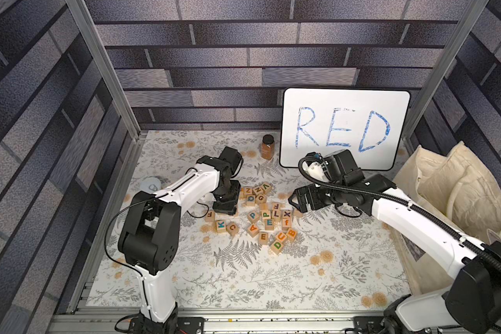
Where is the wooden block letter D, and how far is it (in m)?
(276, 246), 0.882 m
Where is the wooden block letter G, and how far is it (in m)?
(232, 228), 0.921 m
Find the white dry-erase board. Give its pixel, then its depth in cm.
(371, 123), 96.6 cm
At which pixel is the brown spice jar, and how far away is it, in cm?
(268, 146), 107.9 cm
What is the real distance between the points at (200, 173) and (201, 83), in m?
0.556
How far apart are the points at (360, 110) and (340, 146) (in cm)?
14.1
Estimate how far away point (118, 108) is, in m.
1.138
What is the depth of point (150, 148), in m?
1.183
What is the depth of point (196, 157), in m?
1.151
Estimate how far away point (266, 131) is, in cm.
124.9
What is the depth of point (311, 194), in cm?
72.6
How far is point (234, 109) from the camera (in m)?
1.193
